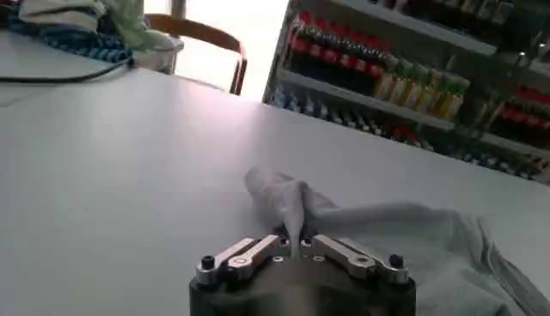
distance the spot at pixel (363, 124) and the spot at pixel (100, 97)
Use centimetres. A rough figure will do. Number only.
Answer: 123
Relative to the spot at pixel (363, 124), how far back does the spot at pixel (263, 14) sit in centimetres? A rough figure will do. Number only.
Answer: 26
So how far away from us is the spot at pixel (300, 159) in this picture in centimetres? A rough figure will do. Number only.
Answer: 42
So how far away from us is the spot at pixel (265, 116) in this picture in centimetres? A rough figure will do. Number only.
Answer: 53
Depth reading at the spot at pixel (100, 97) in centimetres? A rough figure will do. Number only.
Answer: 41
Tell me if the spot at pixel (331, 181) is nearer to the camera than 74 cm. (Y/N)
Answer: Y
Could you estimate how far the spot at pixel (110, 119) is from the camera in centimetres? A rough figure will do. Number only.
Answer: 36
